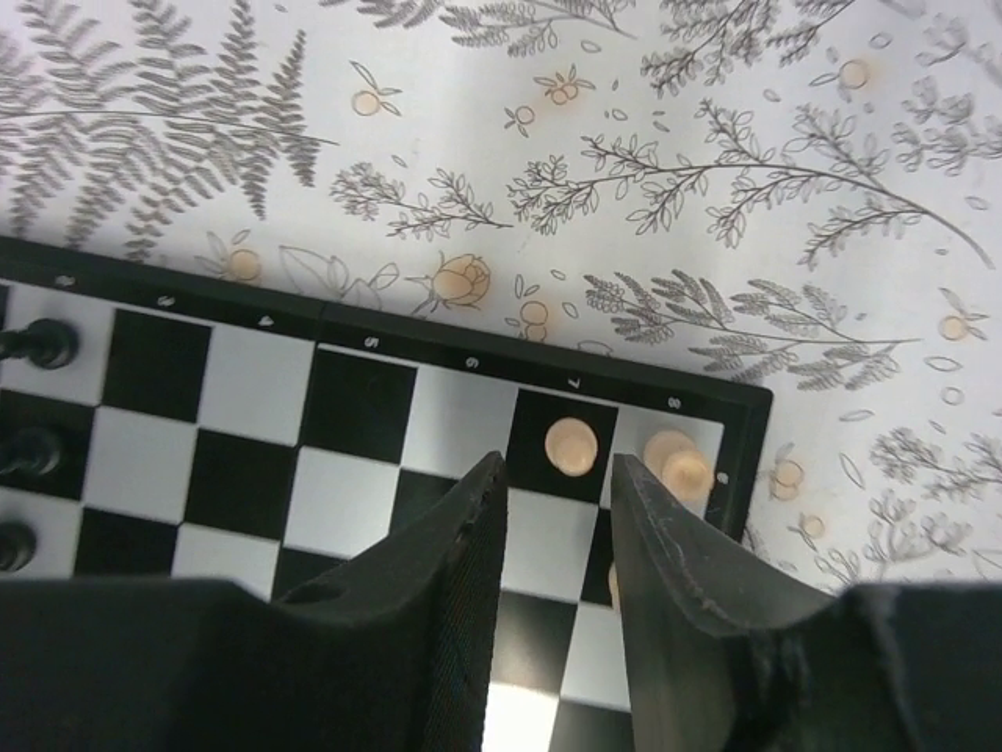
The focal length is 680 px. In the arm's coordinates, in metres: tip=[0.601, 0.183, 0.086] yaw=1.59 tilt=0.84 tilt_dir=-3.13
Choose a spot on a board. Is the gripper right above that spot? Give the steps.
Board: pixel (273, 419)
Where the gripper would land: (561, 437)
Error right in the image ~ -0.090 m
Error up in the image ~ 0.005 m
Image right, in the arm's axes = (cos(yaw), sin(yaw)) = (cos(1.59), sin(1.59)) = (-0.019, 1.000)
Image up, in the arm's axes = (-sin(yaw), cos(yaw)) = (-1.000, -0.019)
Move = error right * image right + error up * image up = -0.090 * (-0.019, 1.000) + 0.005 * (-1.000, -0.019) = (-0.003, -0.090) m
Target = tip + move = (0.601, 0.183) + (-0.003, -0.090) = (0.598, 0.093) m
Length of the move = sqrt((-0.003)**2 + (-0.090)**2) = 0.090 m
Lined up (within 0.02 m)? 0.090 >= 0.02, so no
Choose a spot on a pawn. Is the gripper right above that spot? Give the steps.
Pawn: pixel (43, 343)
Where the gripper would land: (561, 437)
Error right in the image ~ -0.154 m
Error up in the image ~ 0.029 m
Image right, in the arm's axes = (cos(yaw), sin(yaw)) = (cos(1.59), sin(1.59)) = (-0.019, 1.000)
Image up, in the arm's axes = (-sin(yaw), cos(yaw)) = (-1.000, -0.019)
Move = error right * image right + error up * image up = -0.154 * (-0.019, 1.000) + 0.029 * (-1.000, -0.019) = (-0.026, -0.155) m
Target = tip + move = (0.601, 0.183) + (-0.026, -0.155) = (0.575, 0.028) m
Length of the move = sqrt((-0.026)**2 + (-0.155)**2) = 0.157 m
Lined up (within 0.02 m)? 0.157 >= 0.02, so no
